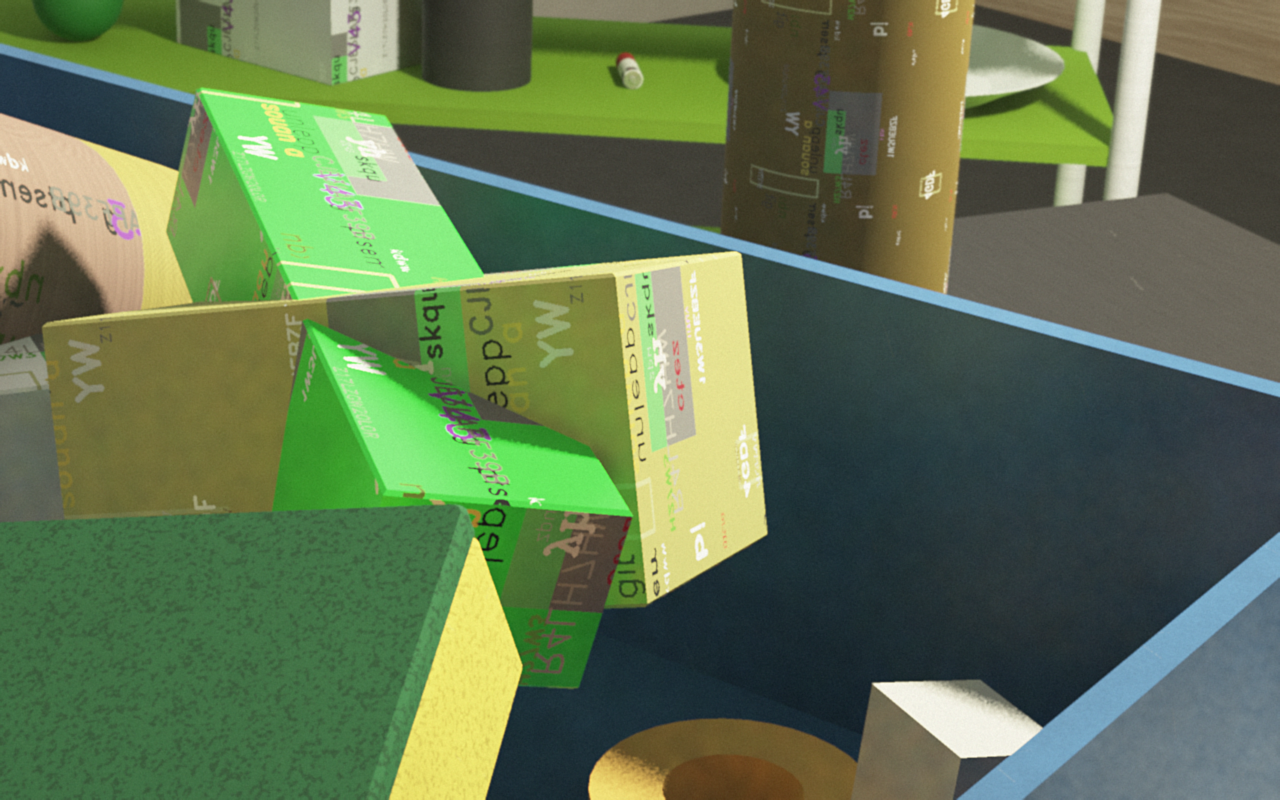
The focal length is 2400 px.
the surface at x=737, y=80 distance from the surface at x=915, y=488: 23.0 cm
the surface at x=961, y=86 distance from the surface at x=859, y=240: 5.9 cm
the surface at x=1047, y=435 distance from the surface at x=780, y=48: 23.4 cm
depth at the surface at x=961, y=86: 76.0 cm
